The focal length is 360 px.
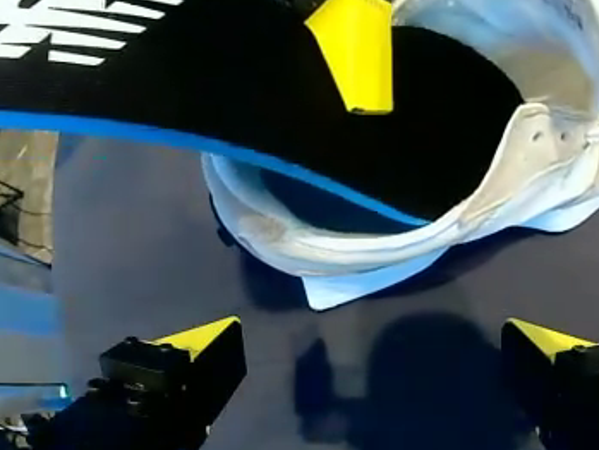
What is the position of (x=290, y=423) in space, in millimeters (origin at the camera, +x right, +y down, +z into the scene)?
(-11, 121, 199)

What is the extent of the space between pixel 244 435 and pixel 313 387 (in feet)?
0.200

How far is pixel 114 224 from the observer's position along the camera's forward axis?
28.1cm

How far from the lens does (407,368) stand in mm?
187

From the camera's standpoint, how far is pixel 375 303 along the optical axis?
20.1 centimetres

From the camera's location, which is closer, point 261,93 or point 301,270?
point 261,93

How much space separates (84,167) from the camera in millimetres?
316

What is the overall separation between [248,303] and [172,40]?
0.584 ft

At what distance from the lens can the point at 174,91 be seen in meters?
0.073

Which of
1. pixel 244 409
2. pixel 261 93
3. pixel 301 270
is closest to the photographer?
pixel 261 93

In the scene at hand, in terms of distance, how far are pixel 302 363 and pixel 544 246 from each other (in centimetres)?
16.0

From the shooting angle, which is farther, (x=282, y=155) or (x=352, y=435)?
(x=352, y=435)

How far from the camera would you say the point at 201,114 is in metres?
0.077

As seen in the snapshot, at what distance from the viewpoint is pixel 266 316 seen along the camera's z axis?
22.0 cm

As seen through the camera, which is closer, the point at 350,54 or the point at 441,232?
the point at 350,54

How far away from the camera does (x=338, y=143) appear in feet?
0.322

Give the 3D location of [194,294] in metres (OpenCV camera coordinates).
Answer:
(-0.073, 0.048, 0.240)

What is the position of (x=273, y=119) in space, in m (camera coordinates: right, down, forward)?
(-0.007, -0.026, 0.088)

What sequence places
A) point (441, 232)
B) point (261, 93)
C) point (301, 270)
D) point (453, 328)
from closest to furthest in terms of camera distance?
point (261, 93)
point (441, 232)
point (301, 270)
point (453, 328)

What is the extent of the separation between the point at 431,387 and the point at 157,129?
0.186 m

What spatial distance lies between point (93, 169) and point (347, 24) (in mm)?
306

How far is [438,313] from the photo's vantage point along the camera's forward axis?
0.188 m

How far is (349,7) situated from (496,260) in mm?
161
